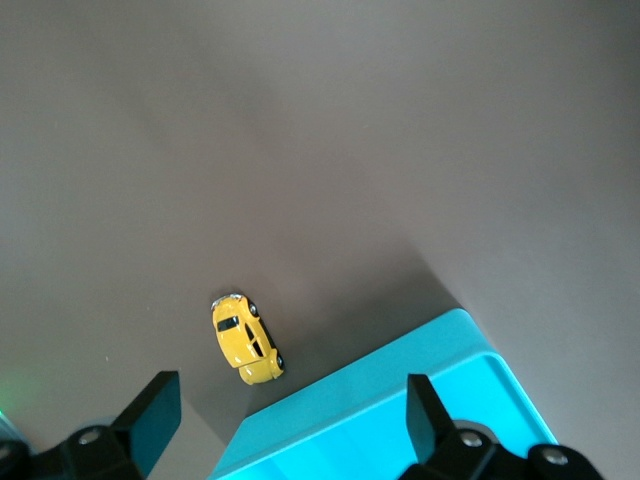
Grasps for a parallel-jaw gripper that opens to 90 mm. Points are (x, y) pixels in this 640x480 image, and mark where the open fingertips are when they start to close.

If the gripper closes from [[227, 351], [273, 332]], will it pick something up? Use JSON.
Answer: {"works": true}

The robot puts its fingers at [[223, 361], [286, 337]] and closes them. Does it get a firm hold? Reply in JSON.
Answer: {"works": true}

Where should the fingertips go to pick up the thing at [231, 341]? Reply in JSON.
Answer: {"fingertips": [[217, 350], [282, 332]]}

